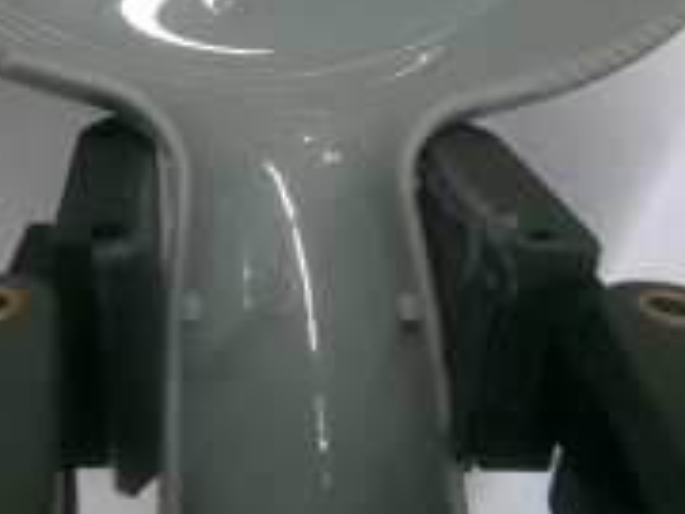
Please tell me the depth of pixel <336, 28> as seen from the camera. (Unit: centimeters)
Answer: 12.1 centimeters
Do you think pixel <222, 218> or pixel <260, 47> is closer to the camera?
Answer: pixel <222, 218>
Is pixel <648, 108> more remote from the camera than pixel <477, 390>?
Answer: yes
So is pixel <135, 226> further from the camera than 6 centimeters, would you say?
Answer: yes
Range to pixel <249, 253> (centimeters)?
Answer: 9.2 centimeters
